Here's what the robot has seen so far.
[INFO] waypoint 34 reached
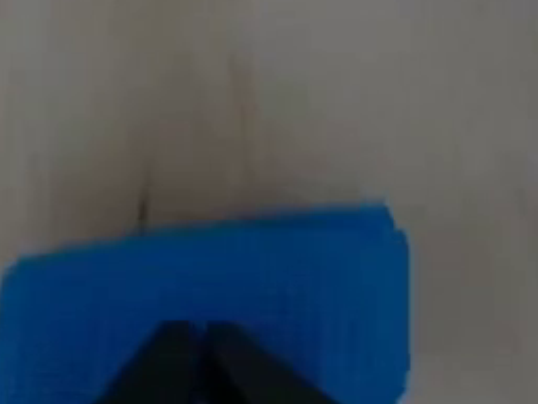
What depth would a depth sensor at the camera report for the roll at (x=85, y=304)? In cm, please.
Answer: roughly 10.9 centimetres
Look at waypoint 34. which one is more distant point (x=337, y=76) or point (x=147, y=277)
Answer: point (x=337, y=76)
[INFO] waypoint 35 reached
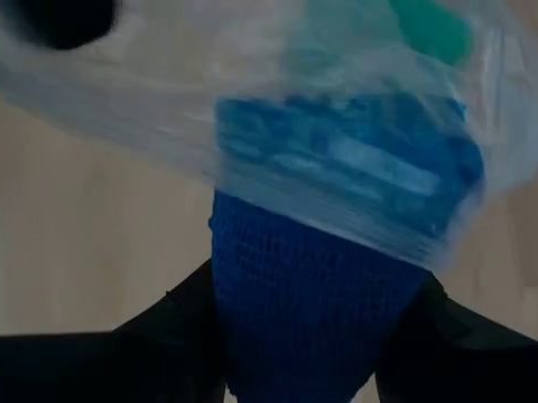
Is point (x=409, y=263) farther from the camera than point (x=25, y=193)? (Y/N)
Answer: N
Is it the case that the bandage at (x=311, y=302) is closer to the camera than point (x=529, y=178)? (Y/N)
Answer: Y
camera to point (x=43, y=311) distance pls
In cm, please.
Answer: roughly 22.4 centimetres
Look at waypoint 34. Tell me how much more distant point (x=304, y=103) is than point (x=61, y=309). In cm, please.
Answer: roughly 3.7 centimetres
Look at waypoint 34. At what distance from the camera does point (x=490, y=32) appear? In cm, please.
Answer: roughly 14.6 centimetres
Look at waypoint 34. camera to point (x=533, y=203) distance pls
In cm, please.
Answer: roughly 15.1 centimetres
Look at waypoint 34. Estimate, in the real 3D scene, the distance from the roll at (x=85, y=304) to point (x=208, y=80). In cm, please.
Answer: roughly 5.8 centimetres
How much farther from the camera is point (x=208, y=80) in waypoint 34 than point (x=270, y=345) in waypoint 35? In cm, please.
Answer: 7.4 centimetres
